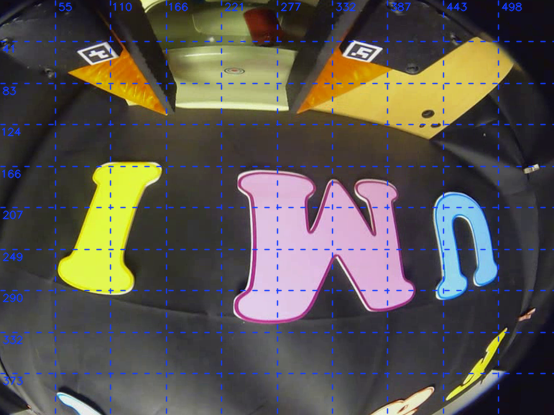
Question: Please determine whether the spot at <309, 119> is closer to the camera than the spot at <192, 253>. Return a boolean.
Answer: false

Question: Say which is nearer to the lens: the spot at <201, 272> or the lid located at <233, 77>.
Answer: the lid located at <233, 77>

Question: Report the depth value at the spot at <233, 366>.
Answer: 27.7 cm

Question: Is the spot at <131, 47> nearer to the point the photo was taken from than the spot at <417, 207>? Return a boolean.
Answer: true

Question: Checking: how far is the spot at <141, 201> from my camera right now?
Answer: 36.4 cm

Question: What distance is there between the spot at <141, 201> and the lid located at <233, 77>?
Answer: 32.7 cm

